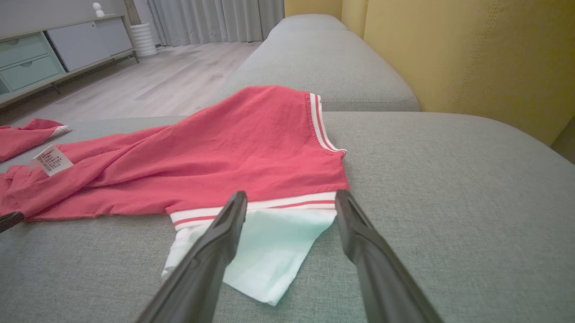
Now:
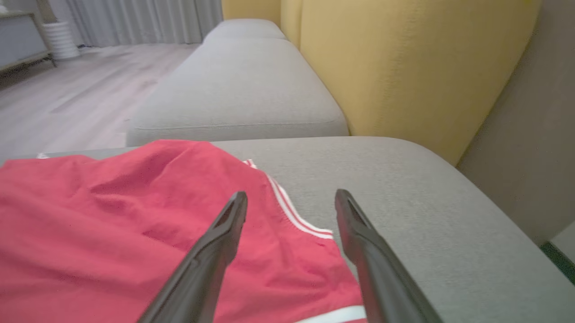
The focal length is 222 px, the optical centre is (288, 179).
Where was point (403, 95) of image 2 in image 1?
[489, 72]
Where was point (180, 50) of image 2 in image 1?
[243, 48]
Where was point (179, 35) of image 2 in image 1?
[242, 34]
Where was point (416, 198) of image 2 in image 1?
[510, 163]
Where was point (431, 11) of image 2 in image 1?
out of view
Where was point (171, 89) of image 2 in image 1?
[248, 71]
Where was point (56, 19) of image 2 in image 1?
[140, 21]
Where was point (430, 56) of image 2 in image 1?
[523, 30]
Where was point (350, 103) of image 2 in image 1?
[424, 84]
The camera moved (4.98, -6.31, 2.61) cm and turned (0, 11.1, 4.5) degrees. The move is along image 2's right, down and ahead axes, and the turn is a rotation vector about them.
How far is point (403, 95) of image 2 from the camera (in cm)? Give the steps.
Same point in image 1: (489, 72)
Lens distortion: too large to triangulate
Depth: about 46.8 cm
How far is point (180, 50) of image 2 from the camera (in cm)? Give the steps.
Same point in image 1: (243, 48)
Lens distortion: small
Corrected for the turn = (243, 48) rotated by (0, -11.1, -4.5) degrees = (185, 45)
Disparity in x = 185 - 180 = 5 px, too small to triangulate
Depth: about 262.5 cm
